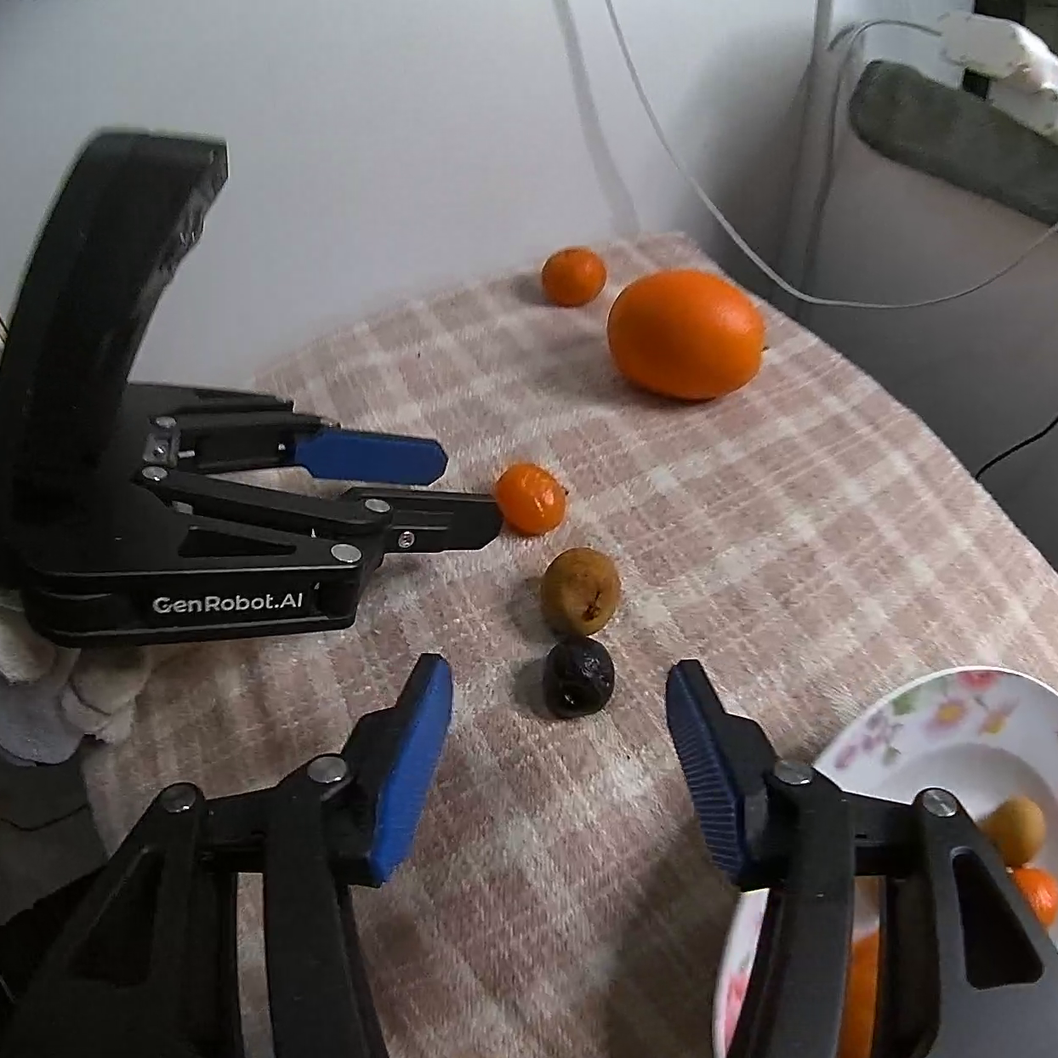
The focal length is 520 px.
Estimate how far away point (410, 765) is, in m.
0.09
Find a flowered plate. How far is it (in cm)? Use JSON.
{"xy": [967, 706], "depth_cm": 12.7}
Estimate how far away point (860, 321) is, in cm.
38.4
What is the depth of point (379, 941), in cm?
11.7
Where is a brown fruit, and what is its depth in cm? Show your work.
Position in the image: (580, 590)
Opposite edges: (539, 591), (622, 591)
Size in pixels = 622 - 539 = 83 px
True size: about 2.7 cm
Depth = focal length * true size / size in pixels = 520 * 2.7 / 83 = 16.9 cm
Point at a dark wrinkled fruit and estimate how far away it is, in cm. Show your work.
Position in the image: (577, 678)
Opposite edges: (579, 639), (579, 717)
Size in pixels = 717 - 639 = 78 px
True size: about 2.5 cm
Depth = focal length * true size / size in pixels = 520 * 2.5 / 78 = 16.7 cm
